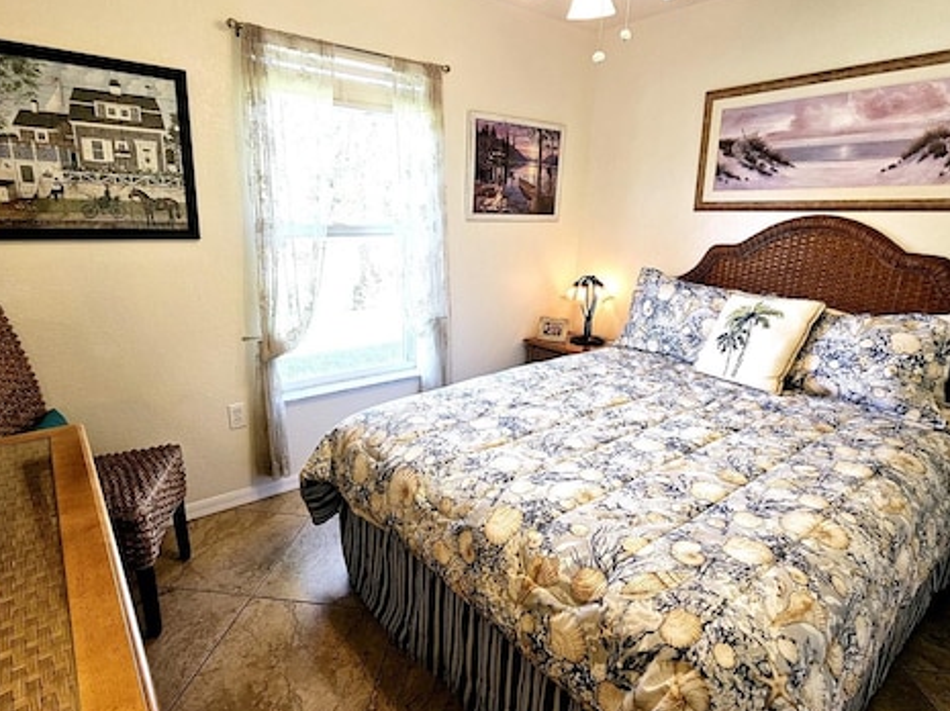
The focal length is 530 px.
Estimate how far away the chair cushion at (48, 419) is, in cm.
184.0
